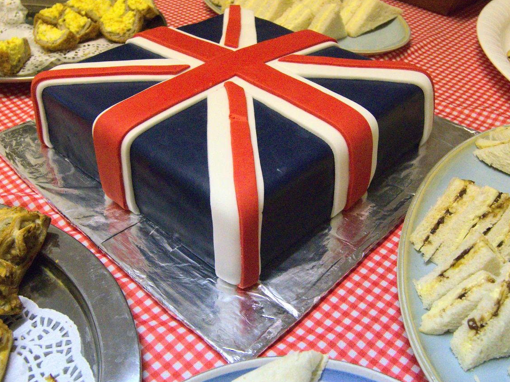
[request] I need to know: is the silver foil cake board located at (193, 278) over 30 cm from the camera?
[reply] yes
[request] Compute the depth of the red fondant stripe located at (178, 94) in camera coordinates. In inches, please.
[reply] 20.4 in
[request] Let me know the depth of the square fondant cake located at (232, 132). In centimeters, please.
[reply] 48.3 cm
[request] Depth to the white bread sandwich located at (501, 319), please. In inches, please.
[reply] 15.7 in
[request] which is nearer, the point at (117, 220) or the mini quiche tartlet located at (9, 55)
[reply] the point at (117, 220)
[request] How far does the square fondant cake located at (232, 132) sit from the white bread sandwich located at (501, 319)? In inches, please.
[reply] 9.3 in
